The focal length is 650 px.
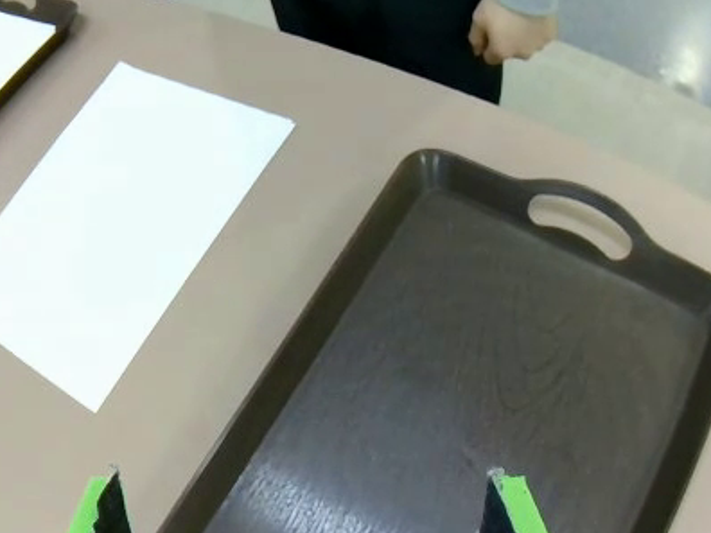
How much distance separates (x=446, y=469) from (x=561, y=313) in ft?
0.458

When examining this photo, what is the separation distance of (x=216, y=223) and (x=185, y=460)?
0.192 meters

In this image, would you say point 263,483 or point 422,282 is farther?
point 422,282

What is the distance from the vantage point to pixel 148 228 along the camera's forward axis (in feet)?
1.713

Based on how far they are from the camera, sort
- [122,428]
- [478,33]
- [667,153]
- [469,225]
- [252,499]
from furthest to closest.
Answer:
[667,153], [478,33], [469,225], [122,428], [252,499]

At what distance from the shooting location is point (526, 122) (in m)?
0.540

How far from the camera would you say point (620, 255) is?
0.466 m

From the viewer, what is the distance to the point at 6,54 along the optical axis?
0.645m

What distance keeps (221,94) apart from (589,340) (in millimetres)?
387

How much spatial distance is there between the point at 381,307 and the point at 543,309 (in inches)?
4.63

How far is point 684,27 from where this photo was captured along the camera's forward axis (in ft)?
5.830

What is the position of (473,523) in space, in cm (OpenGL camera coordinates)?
(7.8, -16.5, -39.3)

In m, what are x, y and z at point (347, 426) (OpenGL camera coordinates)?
(-0.005, -0.108, -0.430)

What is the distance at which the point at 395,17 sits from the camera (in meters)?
0.746

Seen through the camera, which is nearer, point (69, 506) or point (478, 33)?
point (69, 506)

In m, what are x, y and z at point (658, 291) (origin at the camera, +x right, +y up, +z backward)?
(0.228, -0.017, -0.452)

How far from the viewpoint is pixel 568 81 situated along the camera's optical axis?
169.5 cm

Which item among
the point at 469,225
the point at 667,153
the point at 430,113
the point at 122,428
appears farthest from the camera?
the point at 667,153

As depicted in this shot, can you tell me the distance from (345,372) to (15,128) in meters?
0.432

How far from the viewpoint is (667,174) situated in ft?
5.046

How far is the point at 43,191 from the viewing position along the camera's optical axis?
0.553 metres

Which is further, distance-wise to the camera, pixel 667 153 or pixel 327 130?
pixel 667 153

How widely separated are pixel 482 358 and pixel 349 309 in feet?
0.332
